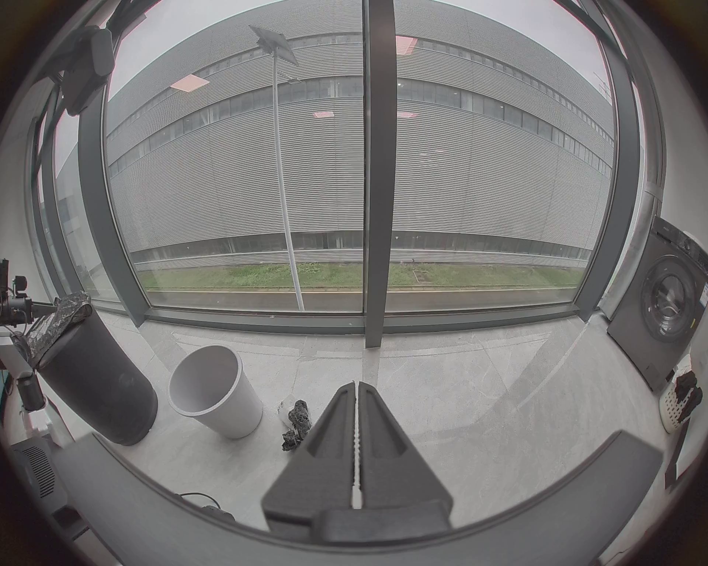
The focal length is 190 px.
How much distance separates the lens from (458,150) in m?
0.525

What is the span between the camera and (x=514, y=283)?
800 millimetres

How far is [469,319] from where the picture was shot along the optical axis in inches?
32.67

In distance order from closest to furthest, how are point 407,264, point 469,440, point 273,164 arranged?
point 469,440, point 273,164, point 407,264

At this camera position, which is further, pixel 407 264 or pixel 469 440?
pixel 407 264

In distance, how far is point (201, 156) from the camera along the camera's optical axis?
1.729ft

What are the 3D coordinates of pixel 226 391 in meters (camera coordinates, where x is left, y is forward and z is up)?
(0.451, 0.545, -0.382)

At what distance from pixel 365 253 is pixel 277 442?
0.692m

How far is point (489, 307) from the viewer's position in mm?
877

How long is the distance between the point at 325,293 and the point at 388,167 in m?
0.559

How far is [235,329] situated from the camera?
84.7 cm

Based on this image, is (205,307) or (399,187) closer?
(399,187)

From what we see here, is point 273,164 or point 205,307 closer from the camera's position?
point 273,164

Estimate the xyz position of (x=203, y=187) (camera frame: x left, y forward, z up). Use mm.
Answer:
(601, 590, 386)

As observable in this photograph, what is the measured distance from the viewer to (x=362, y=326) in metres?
0.827

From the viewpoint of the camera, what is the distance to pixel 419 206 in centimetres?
64.1

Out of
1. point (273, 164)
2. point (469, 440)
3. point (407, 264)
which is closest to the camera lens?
point (469, 440)

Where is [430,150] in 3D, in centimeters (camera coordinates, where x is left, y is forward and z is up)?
(-25.7, 53.5, 44.6)

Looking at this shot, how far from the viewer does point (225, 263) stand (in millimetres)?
764

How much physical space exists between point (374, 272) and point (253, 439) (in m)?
0.651

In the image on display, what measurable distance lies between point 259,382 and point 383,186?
2.541ft

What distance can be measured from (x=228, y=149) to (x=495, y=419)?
4.322ft

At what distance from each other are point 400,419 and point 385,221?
23.61 inches
